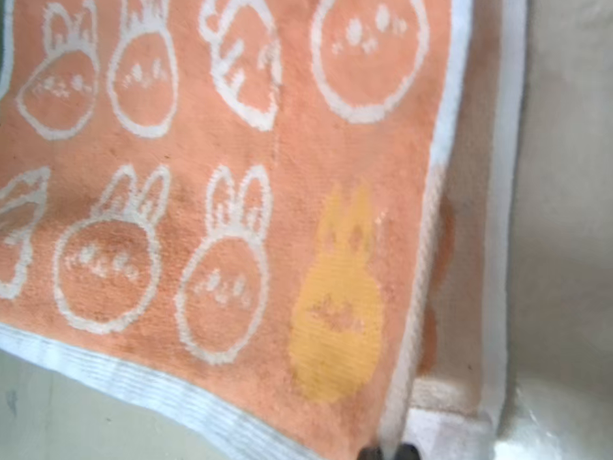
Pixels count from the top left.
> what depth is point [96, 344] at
I'd say 0.192 m.
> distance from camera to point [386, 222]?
Around 0.125 m.
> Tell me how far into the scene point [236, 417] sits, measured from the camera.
About 0.157 m.
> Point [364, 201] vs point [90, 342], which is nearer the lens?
Point [364, 201] is nearer.
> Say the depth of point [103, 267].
Estimated at 0.195 m.
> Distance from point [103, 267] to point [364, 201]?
Looks like 0.118 m.
